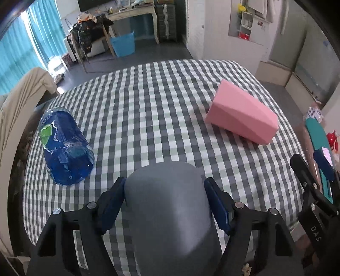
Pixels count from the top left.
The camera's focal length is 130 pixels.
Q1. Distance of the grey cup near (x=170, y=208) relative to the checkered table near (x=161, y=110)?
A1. 0.160 metres

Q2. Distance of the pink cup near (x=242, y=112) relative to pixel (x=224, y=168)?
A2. 0.072 metres

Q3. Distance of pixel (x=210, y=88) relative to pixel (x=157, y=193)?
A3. 0.219 metres

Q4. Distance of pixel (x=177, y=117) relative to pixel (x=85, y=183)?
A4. 0.167 metres

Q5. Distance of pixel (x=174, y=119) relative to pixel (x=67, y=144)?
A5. 0.149 metres

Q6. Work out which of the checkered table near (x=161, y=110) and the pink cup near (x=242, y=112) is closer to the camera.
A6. the pink cup

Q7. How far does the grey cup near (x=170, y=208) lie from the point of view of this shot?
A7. 0.073 metres

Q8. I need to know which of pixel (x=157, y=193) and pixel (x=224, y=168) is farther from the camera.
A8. pixel (x=224, y=168)

